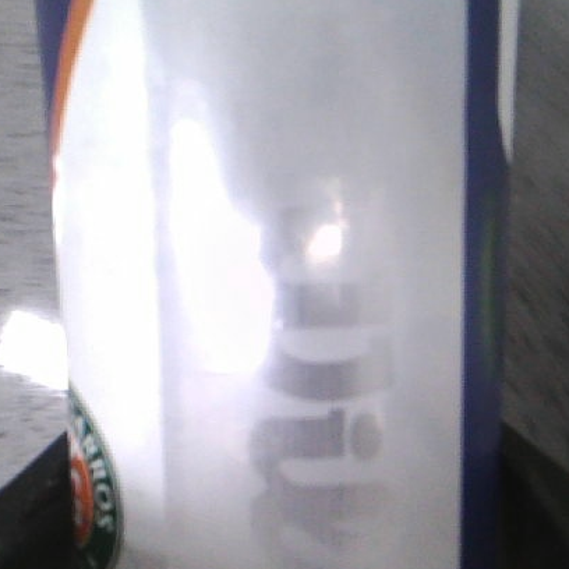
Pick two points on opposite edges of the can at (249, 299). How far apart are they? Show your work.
True size ~ 6.1 cm
Edges: (60, 299), (501, 299)
Size in pixels = 501 - 60 = 441 px
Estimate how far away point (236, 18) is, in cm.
7.8
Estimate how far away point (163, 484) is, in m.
0.089
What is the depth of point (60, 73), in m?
0.087
